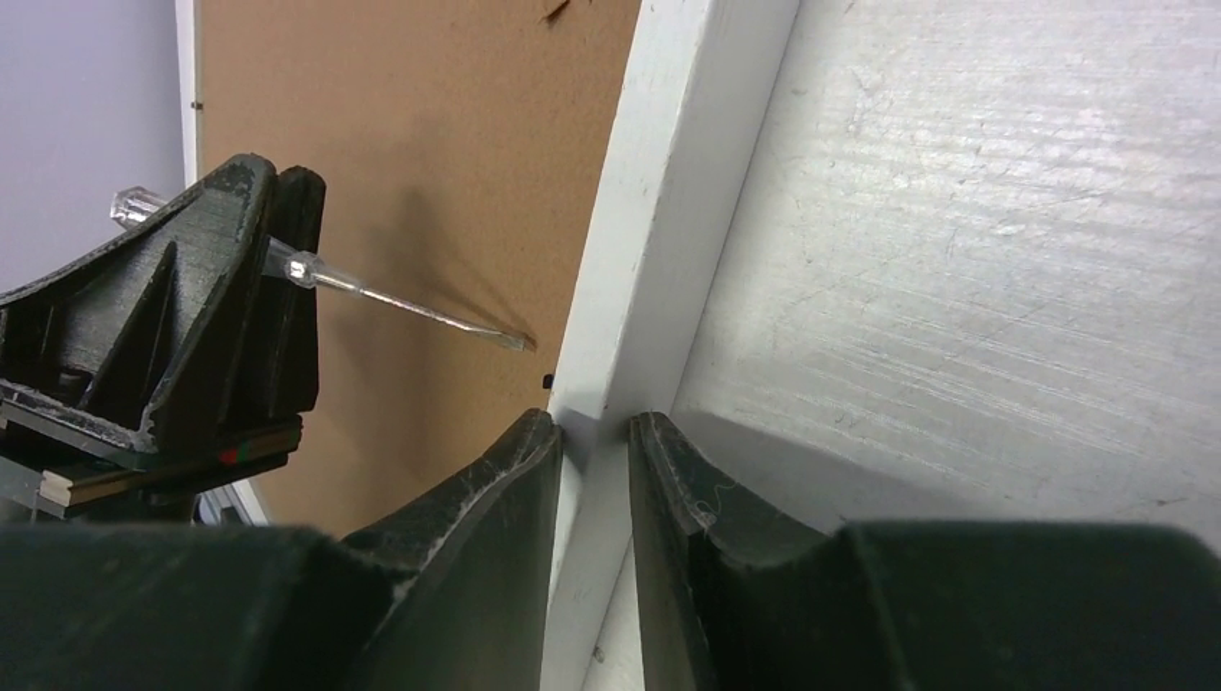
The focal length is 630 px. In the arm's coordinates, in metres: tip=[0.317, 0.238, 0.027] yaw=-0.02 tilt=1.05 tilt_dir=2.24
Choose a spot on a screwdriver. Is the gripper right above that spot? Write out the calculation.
Screwdriver: pixel (294, 265)
Spot straight below the gripper: (593, 421)
Offset right in the image ≈ -0.091 m
Offset up in the image ≈ 0.036 m
Image right, in the arm's axes = (cos(yaw), sin(yaw)) = (cos(-0.02), sin(-0.02)) = (1.000, -0.020)
Image up, in the arm's axes = (-sin(yaw), cos(yaw)) = (0.020, 1.000)
Move = offset right × image right + offset up × image up = -0.091 × (1.000, -0.020) + 0.036 × (0.020, 1.000) = (-0.090, 0.038) m
New position = tip + move = (0.317, 0.238) + (-0.090, 0.038) = (0.227, 0.276) m
Distance to move = √((-0.090)² + 0.038²) = 0.098 m
Lined up (within 0.02 m)? 0.098 ≥ 0.02, so no
